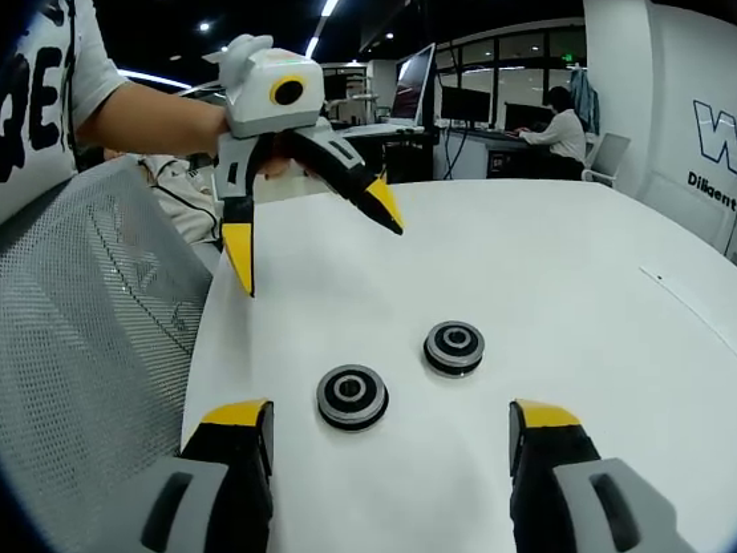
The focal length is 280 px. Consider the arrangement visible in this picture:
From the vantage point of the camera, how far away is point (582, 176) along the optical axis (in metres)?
1.46

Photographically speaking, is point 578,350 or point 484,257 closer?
point 578,350

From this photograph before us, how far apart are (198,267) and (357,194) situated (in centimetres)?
21.9

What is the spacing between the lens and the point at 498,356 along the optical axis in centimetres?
19.2

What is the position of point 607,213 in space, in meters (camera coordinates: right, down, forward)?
(0.558, -0.147, 0.472)

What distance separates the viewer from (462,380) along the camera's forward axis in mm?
178

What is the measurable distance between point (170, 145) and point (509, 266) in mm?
402

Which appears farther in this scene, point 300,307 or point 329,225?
point 329,225

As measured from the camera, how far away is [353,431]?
0.500 ft

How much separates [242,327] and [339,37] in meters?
5.12

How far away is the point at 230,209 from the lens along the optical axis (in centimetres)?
18.1

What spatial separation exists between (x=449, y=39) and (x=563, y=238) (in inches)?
182.85

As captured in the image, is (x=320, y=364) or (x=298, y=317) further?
(x=298, y=317)

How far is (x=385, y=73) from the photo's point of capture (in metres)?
4.29

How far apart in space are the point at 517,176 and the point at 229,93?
2.12 m

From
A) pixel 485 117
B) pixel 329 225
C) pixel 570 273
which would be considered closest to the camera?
pixel 570 273

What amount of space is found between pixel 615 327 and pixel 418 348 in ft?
0.67

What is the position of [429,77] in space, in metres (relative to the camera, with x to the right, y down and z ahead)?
(0.149, -0.505, 0.575)

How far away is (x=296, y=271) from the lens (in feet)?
1.01

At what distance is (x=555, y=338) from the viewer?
19.9 cm

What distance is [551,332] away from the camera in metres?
0.20

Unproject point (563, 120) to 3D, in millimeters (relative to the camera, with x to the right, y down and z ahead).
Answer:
(1312, -1064, 1353)

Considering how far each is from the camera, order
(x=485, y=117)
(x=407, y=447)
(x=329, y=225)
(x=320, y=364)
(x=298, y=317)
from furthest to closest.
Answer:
(x=485, y=117) → (x=329, y=225) → (x=298, y=317) → (x=320, y=364) → (x=407, y=447)
